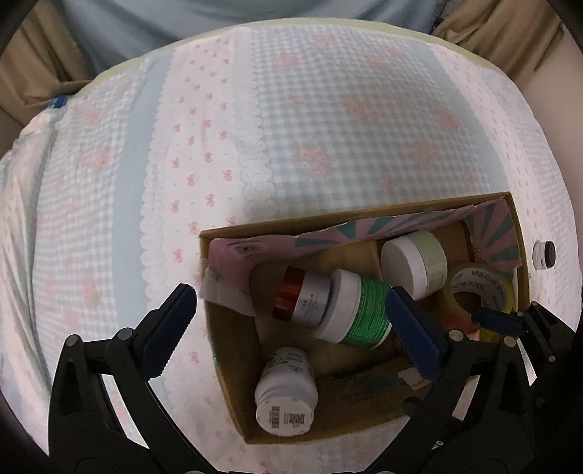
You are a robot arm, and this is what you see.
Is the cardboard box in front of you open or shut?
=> The cardboard box is open, so its contents can be seen from above.
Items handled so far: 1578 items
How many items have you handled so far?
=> You have handled 1578 items so far.
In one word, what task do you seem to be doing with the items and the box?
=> Packing
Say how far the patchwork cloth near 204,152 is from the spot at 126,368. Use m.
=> 0.253 m
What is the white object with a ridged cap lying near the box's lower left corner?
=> It is a white plastic bottle with a ridged white cap.
